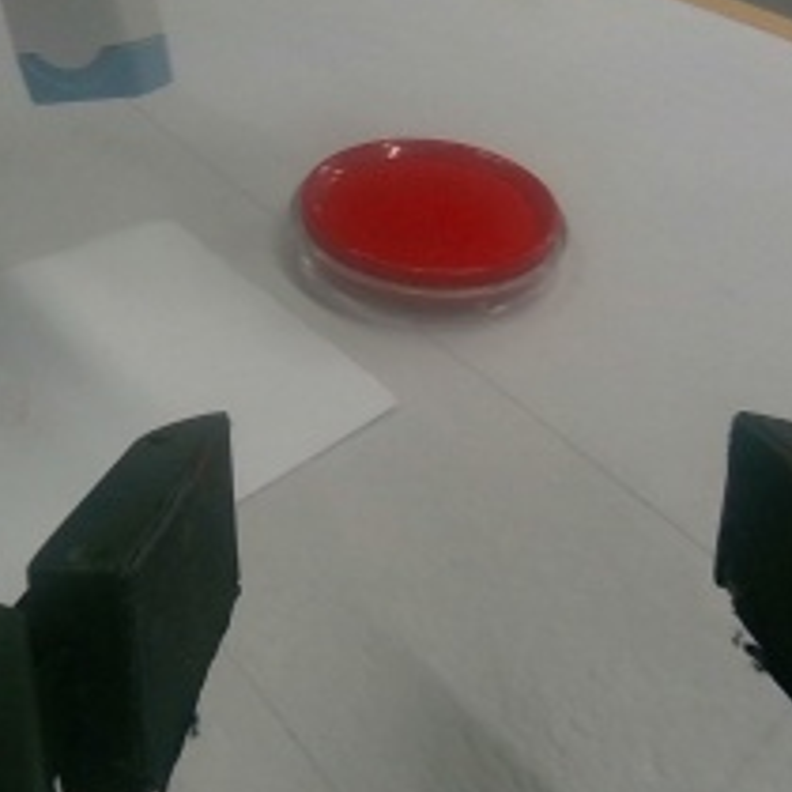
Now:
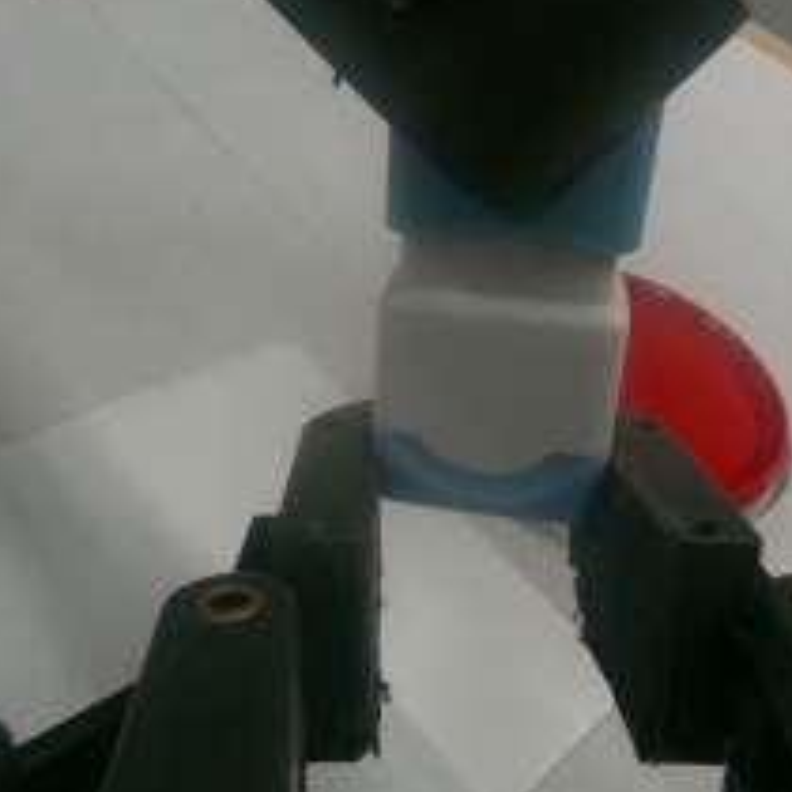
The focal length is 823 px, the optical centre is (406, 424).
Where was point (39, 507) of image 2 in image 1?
out of view
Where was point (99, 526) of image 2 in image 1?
[10, 333]
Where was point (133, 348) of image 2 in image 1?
[47, 234]
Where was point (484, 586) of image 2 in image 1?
[297, 351]
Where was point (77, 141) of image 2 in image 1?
[18, 114]
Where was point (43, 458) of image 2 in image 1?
out of view
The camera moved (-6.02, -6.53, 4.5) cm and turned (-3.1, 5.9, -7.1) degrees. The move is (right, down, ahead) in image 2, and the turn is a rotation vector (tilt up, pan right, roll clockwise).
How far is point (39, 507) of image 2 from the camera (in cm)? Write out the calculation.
In image 1: out of view, so can't triangulate
Estimated depth ≈ 14.7 cm
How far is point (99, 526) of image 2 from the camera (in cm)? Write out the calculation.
In image 1: (10, 333)
Lens distortion: small
Corrected for the turn = (10, 333) rotated by (3.1, -5.9, 7.1) degrees = (-86, 224)
Shift in y = 224 − 526 = -302 px
Pixels from centre = 224 − 424 = -200 px
Depth = (focal length × move down − pixels from centre × move ahead) ÷ shift = (823 × (-6.53) − (-200) × 4.5) ÷ (-302) = (-5374.19 − (-900)) ÷ (-302) = -4474.19 ÷ (-302) = 14.8 cm
